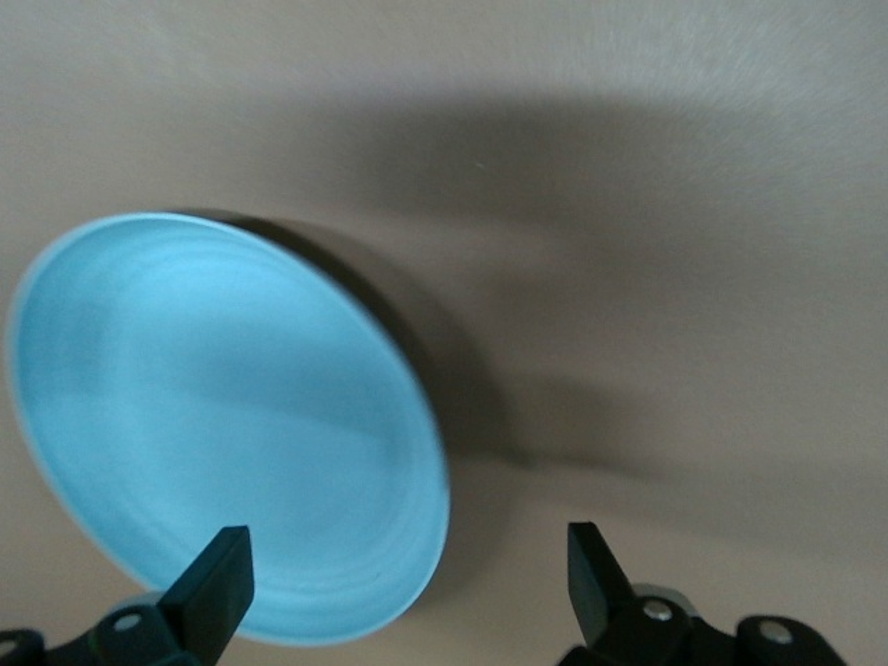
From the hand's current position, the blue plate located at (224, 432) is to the left.
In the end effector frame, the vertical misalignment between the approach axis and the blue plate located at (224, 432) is 6 mm up.
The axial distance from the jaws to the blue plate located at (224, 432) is 82 mm.
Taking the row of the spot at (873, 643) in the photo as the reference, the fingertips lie above it.
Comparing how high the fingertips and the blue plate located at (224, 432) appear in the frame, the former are lower.
